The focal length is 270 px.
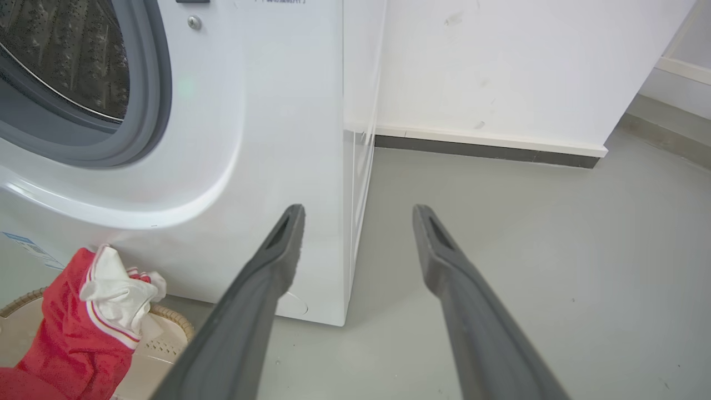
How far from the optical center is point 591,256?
1.942 ft

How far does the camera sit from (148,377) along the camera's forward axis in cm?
36.2

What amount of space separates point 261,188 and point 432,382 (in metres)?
0.40

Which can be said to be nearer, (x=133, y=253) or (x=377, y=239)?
(x=133, y=253)

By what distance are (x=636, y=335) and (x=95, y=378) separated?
848 mm

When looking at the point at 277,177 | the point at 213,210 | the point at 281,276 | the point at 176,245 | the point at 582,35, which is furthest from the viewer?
the point at 582,35

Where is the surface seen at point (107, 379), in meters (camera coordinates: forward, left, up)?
(0.317, 0.303, -0.225)

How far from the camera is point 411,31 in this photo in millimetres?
678

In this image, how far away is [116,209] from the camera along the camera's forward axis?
345 millimetres

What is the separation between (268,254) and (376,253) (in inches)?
21.11

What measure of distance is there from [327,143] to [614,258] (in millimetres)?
736

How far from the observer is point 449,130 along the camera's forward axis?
2.726 feet

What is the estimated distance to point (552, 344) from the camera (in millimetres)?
459

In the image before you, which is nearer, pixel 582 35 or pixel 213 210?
pixel 213 210

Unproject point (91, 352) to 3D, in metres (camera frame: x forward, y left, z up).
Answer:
(0.331, 0.336, -0.201)

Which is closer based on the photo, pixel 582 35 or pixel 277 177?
pixel 277 177

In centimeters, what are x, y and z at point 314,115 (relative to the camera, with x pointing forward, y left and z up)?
(19.2, 2.8, 5.7)

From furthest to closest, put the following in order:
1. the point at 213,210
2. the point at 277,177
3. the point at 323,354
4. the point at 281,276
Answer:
the point at 323,354, the point at 213,210, the point at 277,177, the point at 281,276

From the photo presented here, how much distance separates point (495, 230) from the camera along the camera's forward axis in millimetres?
652

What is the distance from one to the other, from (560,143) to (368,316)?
2.474 ft

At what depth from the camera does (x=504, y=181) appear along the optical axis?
0.78 m

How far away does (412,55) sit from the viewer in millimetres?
713

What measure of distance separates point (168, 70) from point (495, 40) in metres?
0.72
